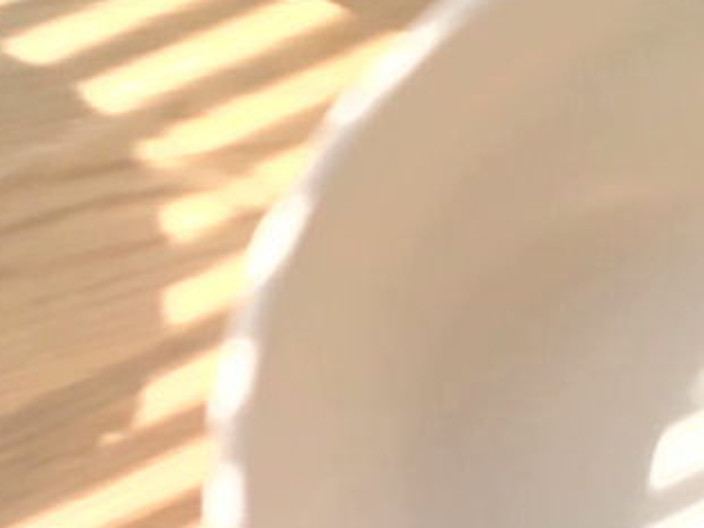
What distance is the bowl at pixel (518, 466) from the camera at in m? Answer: Its depth is about 0.320 m.
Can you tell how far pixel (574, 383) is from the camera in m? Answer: 0.322 m.
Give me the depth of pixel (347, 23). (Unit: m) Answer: It's roughly 0.353 m from the lens.
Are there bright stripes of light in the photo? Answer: Yes, there are several.
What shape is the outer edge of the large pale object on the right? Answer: Its edge is a smooth, rounded curve.
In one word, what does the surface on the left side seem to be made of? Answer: Wood
